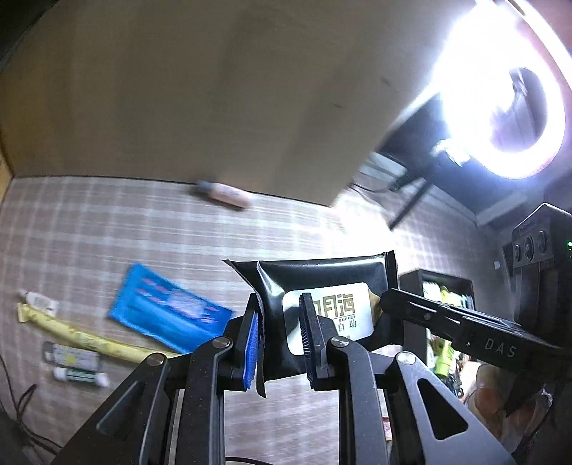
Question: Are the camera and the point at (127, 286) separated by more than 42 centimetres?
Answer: No.

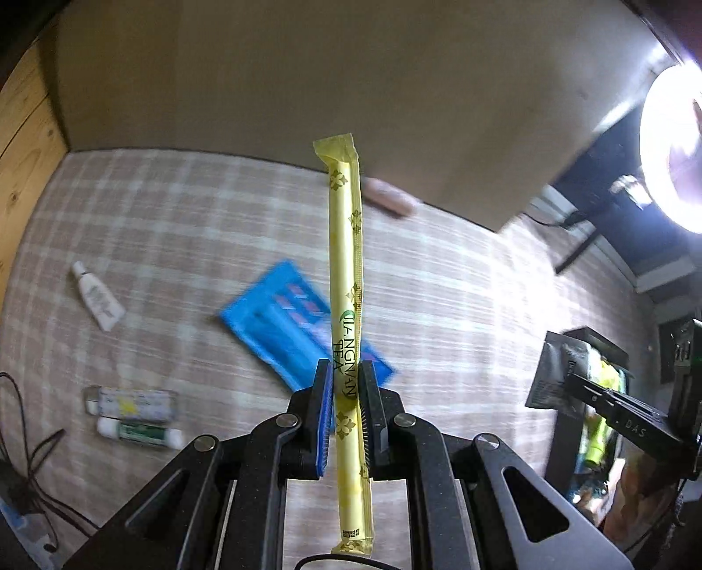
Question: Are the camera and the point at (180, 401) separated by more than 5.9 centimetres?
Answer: Yes.

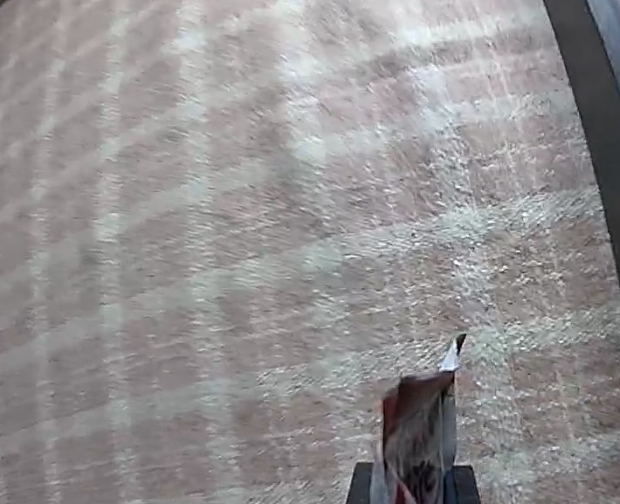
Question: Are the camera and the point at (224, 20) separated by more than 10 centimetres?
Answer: Yes.

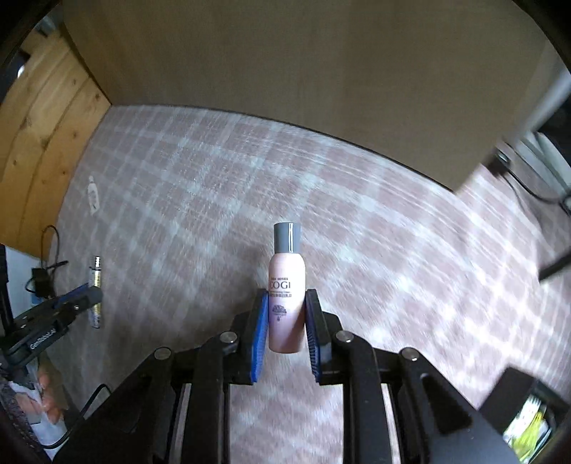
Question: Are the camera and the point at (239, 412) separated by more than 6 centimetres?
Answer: Yes.

